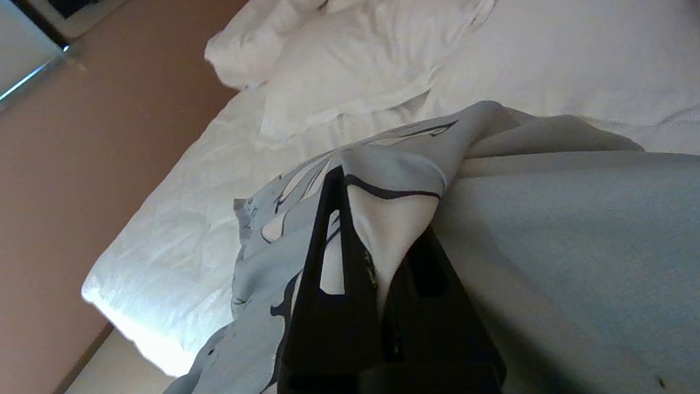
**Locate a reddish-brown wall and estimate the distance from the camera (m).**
(32, 215), 1.7 m

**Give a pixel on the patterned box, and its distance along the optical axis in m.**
I can't see the patterned box here.

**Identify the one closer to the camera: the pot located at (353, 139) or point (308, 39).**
This photo doesn't show any pot.

